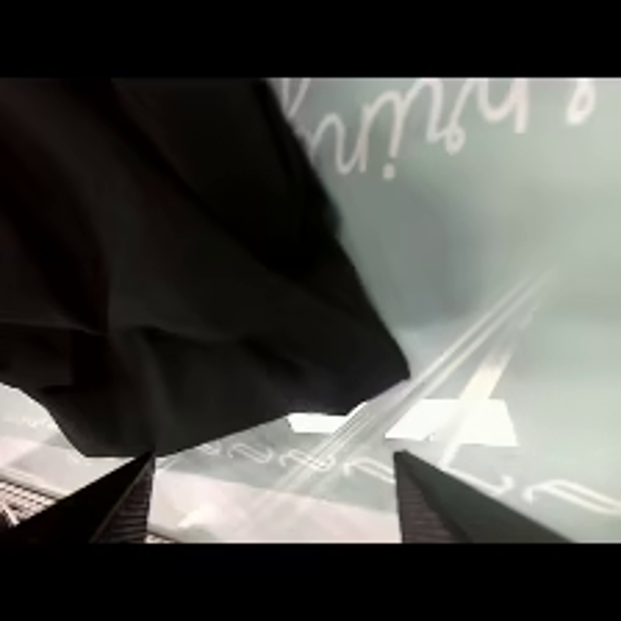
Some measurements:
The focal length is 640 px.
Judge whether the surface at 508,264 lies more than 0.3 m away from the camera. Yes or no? No.
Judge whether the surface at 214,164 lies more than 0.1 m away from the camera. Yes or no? Yes.
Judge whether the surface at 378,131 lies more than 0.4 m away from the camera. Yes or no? No.
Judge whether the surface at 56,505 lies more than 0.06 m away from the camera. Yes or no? Yes.
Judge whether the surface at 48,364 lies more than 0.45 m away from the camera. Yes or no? No.
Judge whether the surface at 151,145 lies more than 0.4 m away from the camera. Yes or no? No.
